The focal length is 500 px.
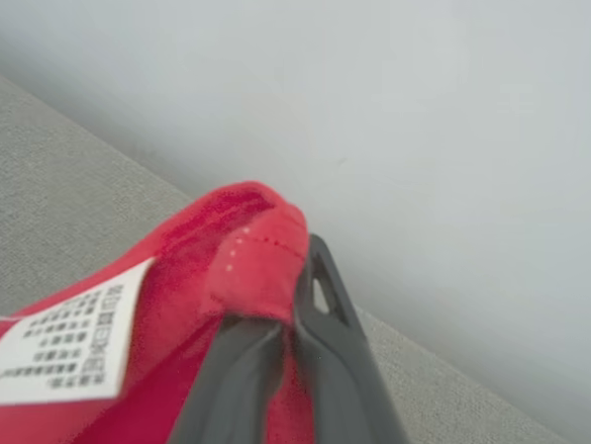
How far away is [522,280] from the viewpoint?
443 millimetres

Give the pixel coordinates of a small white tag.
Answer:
(54, 339)

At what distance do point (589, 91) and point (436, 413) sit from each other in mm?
249

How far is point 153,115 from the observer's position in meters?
0.50

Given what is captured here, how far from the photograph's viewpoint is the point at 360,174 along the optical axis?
1.460ft

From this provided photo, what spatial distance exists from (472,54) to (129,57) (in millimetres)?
313

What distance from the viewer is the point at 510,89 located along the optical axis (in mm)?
354

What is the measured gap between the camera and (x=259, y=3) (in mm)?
390

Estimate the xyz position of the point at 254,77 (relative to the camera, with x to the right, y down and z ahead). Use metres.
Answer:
(-0.037, -0.126, 0.430)

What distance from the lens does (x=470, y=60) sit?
35.3cm

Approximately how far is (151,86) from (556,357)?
1.546ft

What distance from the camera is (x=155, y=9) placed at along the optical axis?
430mm

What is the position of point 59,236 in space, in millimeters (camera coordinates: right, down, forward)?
(-158, 9, 334)

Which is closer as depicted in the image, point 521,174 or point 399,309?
point 521,174

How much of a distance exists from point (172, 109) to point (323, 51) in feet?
0.57

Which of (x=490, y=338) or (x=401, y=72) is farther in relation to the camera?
(x=490, y=338)

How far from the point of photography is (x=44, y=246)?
1.062 ft

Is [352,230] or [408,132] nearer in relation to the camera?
[408,132]
